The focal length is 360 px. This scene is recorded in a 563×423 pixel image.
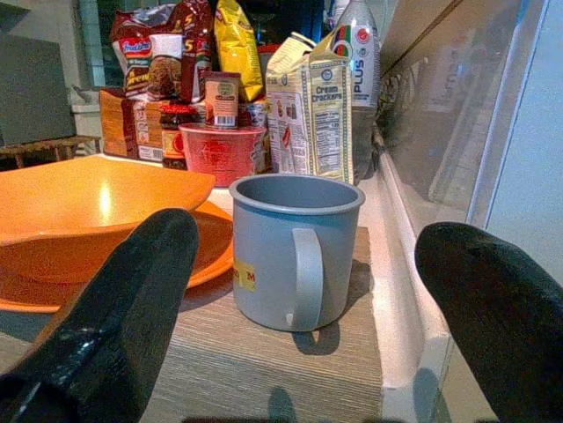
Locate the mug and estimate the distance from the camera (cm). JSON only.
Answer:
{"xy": [294, 249], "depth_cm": 17.9}

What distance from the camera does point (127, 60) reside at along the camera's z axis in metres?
0.63

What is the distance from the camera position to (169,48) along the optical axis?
23.62 inches

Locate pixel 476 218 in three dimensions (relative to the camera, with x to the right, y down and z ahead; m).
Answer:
(0.077, 0.005, 0.140)

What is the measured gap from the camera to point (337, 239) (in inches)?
7.39

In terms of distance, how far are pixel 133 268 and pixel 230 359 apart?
0.422 feet

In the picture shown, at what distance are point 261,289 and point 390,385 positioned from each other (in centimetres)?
7.8

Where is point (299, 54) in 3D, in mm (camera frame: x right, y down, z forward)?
(23, -214, 498)

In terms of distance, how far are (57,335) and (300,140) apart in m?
0.42

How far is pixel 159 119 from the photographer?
581 millimetres

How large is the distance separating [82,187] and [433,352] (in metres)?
0.32

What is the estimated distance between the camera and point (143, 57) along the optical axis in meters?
0.63

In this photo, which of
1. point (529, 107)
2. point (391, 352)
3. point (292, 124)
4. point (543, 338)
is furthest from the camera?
point (292, 124)

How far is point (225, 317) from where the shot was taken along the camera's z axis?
0.21 metres

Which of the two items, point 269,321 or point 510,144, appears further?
point 269,321

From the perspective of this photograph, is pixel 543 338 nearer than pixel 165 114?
Yes

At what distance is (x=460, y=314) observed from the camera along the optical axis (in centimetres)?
8.5

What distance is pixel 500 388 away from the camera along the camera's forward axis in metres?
0.07
